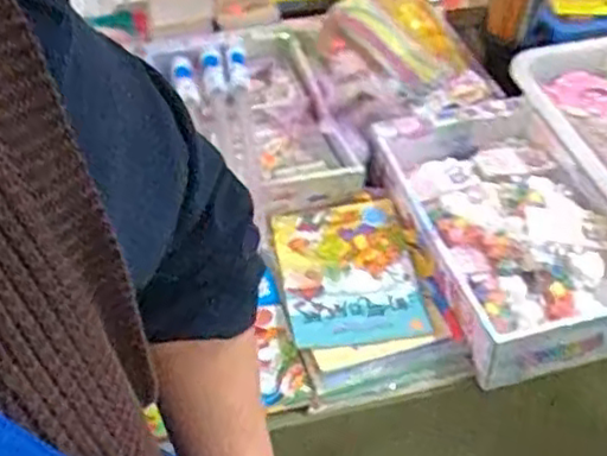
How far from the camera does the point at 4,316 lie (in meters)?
0.216

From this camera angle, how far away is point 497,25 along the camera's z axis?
1.326 metres

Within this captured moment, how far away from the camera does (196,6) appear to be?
1.355 meters

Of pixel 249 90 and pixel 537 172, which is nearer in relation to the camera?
pixel 537 172

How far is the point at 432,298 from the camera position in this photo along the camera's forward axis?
980 mm

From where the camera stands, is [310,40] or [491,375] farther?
[310,40]

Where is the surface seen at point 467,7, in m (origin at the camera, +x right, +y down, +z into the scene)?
(0.314, -0.421, 1.516)

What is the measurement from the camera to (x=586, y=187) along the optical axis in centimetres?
106.2

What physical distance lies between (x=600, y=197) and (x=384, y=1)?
60.2cm

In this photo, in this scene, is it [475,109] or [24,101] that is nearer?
[24,101]

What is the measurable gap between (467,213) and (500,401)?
253mm

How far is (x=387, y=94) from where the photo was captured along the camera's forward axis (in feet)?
3.947

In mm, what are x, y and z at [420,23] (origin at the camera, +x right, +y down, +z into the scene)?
(205, -359, 1390)

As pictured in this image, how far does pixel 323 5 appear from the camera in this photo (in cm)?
149.8

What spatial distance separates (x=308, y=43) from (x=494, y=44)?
0.323 metres

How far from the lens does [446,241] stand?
3.351 feet

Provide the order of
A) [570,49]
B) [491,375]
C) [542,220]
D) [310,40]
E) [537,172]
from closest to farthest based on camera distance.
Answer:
1. [491,375]
2. [542,220]
3. [537,172]
4. [570,49]
5. [310,40]

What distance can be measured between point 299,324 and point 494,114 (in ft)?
1.507

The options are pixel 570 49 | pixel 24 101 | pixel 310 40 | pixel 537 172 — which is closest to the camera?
pixel 24 101

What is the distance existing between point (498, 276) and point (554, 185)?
176 millimetres

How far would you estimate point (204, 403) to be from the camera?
0.438 metres

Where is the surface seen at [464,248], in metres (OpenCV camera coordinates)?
(0.207, 0.027, 1.022)

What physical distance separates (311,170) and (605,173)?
40.2cm
